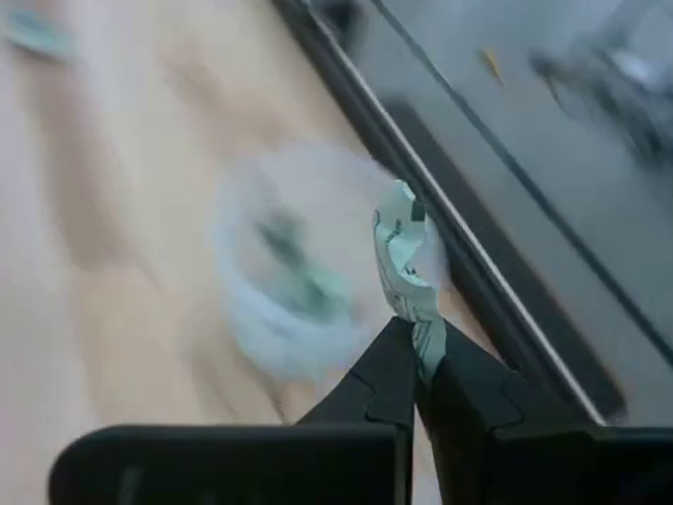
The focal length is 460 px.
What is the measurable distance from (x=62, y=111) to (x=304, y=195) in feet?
0.63

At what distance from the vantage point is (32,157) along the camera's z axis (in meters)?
0.29

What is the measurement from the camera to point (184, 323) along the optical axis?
253 mm

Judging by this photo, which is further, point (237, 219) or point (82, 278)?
point (82, 278)

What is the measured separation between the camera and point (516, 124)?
214.0 cm

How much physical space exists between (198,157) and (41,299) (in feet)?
0.44

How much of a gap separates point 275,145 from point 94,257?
152 millimetres

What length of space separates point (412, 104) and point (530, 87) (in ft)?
2.79

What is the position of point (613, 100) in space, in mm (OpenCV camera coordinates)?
(1658, -912, 2584)

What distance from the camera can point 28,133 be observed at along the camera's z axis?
300 mm

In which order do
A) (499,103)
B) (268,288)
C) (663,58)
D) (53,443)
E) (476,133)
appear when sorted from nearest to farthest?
(53,443) < (268,288) < (476,133) < (499,103) < (663,58)

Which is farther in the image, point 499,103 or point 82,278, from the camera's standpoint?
point 499,103

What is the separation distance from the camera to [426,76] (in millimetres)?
2179

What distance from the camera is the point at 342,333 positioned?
0.18 meters

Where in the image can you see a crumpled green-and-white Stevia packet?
(404, 260)

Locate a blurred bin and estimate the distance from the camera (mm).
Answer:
[296, 274], 252 mm

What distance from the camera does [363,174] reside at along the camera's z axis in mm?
238

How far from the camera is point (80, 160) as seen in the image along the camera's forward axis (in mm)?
298

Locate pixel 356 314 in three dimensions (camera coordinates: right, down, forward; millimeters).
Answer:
(12, 34, 249)
